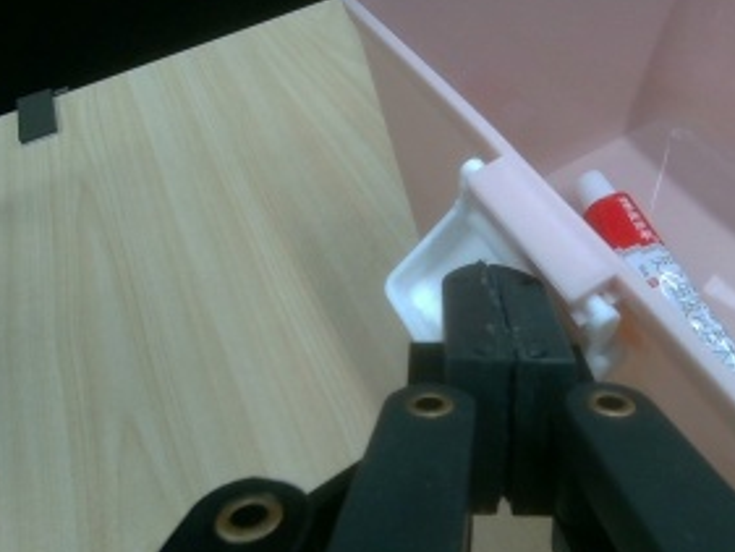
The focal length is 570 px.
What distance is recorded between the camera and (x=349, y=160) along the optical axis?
29.3cm

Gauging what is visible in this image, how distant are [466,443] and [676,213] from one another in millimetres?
223

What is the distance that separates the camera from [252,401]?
228 mm

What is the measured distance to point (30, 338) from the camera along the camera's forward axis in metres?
0.27

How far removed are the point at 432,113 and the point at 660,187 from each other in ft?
0.59

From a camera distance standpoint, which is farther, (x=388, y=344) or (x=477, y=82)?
(x=388, y=344)

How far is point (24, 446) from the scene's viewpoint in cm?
23.6

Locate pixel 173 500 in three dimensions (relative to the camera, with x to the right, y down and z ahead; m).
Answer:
(-0.068, 0.080, 0.212)

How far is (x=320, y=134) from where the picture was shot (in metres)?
0.31

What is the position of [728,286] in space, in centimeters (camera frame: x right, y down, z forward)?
(14.6, 0.4, 21.4)

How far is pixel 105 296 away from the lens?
27.2 cm

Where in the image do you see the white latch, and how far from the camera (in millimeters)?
(456,249), 99 millimeters

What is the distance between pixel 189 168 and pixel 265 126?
46mm

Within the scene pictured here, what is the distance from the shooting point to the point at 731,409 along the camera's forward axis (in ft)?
0.21

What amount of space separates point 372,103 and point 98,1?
27.7 cm

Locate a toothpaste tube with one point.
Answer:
(668, 289)

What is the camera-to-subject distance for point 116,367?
249 millimetres

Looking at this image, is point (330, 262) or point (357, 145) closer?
point (330, 262)

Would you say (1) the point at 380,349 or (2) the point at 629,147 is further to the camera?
(2) the point at 629,147
